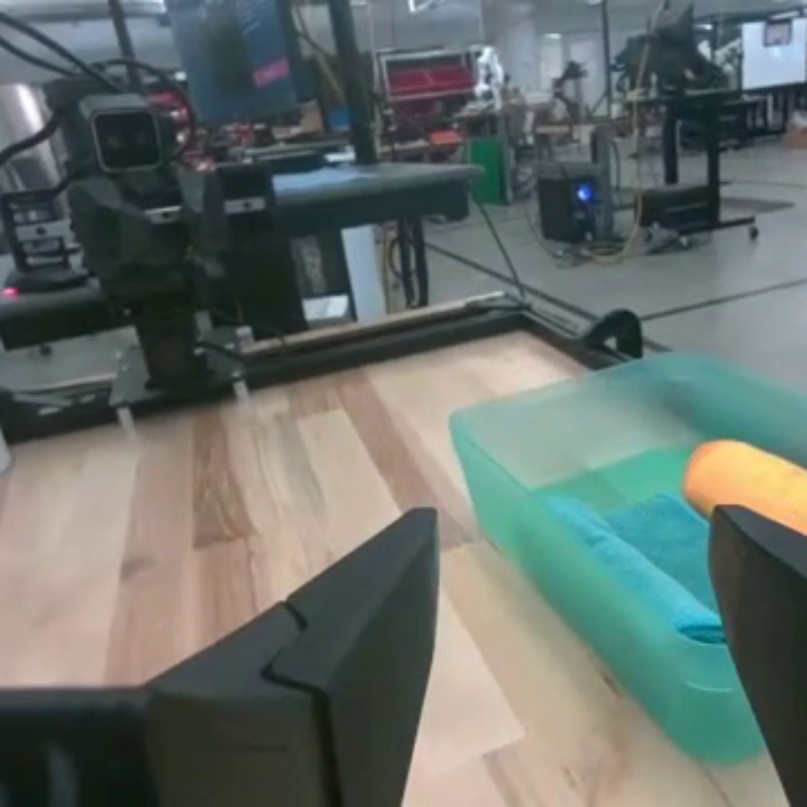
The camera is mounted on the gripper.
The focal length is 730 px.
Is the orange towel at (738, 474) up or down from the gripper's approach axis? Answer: down
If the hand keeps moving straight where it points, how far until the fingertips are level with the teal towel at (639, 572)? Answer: 7.6 in
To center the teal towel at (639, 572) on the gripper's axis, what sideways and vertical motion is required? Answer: 2.0 in right, then 5.3 in down
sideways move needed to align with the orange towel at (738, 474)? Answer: 4.7 in right
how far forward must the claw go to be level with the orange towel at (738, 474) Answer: 10.8 in
